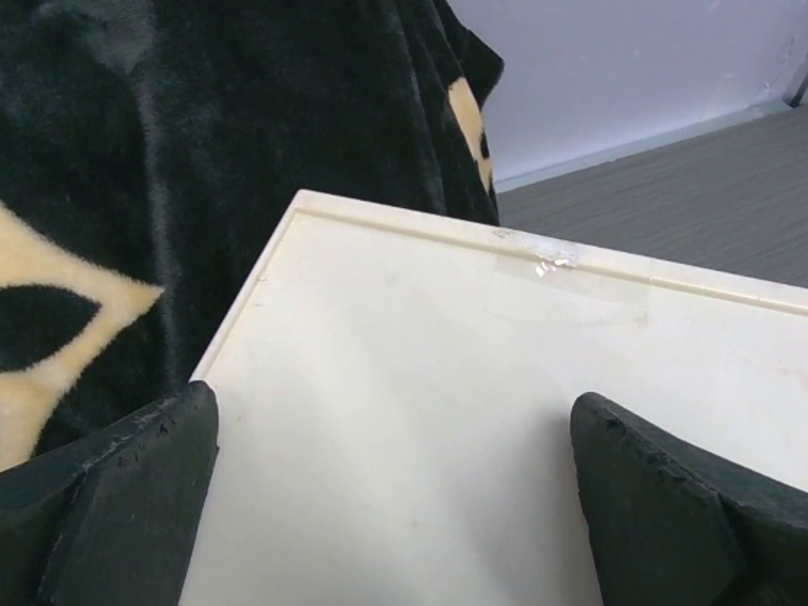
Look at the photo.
Given the gripper's current pointing direction, how far ahead of the fingertips is the black flowered blanket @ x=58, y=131?
Options: 5.0 inches | 10.6 inches
5.0 inches
How far do I need to slide sideways to line up with the black flowered blanket?
Options: right 5.0 inches | left 5.0 inches
left 5.0 inches
